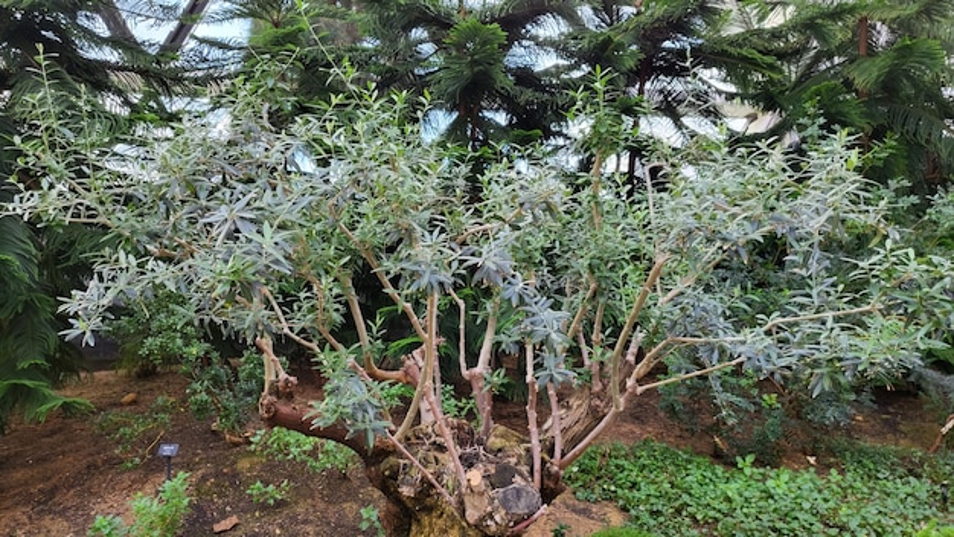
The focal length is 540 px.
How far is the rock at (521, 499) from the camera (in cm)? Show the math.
Opposite edges: (496, 501), (541, 501)
Real span ≈ 12.9 cm
Span in pixels = 541 − 496 = 45 px
Distance = focal length × real span / span in pixels = 540 × 12.9 / 45 = 154.8 cm
